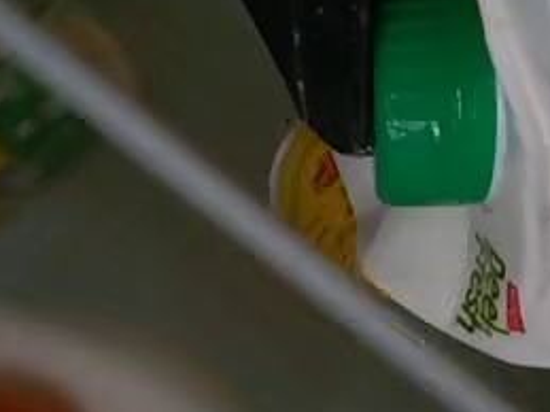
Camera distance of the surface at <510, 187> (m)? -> 0.085 m
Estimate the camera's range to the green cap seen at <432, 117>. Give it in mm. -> 83 mm
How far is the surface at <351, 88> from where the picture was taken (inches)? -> 3.4 in
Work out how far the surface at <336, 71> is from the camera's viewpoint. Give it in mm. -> 85 mm
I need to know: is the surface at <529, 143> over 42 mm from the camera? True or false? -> true
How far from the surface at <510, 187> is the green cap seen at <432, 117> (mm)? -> 11 mm
